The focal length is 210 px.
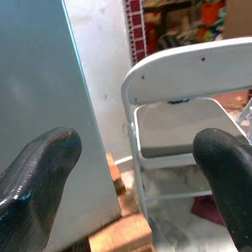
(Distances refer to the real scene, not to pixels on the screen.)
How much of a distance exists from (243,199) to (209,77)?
1.839 ft

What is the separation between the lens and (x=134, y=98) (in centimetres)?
62.8

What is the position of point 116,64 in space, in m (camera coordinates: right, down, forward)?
(-0.044, -0.270, 0.944)

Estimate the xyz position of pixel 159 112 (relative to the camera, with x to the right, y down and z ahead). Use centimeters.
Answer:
(14.4, -5.8, 93.4)

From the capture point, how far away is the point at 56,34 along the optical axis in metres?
0.450

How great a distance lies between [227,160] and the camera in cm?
7.8

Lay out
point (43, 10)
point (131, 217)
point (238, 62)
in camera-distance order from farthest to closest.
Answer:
point (131, 217) → point (238, 62) → point (43, 10)

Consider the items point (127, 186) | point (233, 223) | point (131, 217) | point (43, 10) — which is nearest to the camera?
point (233, 223)

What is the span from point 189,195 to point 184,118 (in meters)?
0.311

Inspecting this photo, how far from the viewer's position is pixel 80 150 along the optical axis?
101 mm

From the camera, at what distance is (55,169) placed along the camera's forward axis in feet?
0.249

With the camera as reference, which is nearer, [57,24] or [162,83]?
[57,24]

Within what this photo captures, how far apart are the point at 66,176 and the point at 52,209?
0.056 ft

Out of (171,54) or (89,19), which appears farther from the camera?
(89,19)

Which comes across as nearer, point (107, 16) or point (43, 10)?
point (43, 10)

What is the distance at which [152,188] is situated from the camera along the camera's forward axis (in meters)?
1.093

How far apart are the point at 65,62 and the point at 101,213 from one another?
1.787 feet

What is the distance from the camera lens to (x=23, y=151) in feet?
0.245

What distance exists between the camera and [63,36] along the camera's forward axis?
0.454 metres

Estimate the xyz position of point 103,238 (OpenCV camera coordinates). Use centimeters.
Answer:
(-7.8, 38.9, 73.1)

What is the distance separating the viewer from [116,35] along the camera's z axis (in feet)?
2.945

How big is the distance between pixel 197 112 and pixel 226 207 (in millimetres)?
859

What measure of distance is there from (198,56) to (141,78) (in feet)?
0.480
